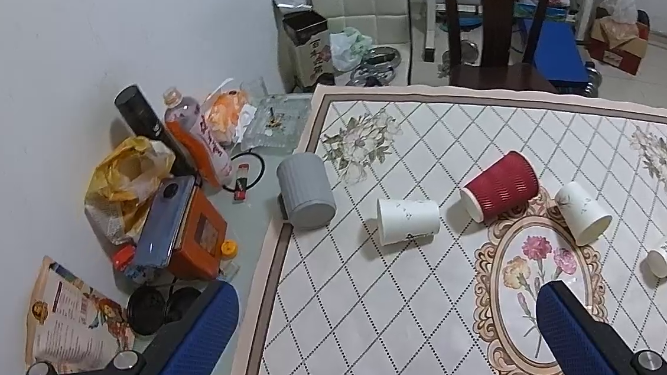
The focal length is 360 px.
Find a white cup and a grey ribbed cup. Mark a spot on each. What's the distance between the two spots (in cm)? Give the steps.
White cup: pixel (407, 221), depth ≈ 52.4 cm
Grey ribbed cup: pixel (306, 190), depth ≈ 55.0 cm
Offset in the image plane ≈ 16.0 cm
Depth offset = 55.0 − 52.4 = 2.6 cm
Straight-line distance = √(offset in the image plane² + depth offset²) = √(16.0² + 2.6²) = 16.2 cm
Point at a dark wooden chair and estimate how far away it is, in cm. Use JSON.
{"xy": [492, 13], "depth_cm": 119.0}
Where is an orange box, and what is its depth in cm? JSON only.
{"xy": [194, 240], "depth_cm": 49.5}
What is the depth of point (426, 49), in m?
2.060
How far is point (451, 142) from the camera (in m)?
0.683
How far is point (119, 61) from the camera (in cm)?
48.6
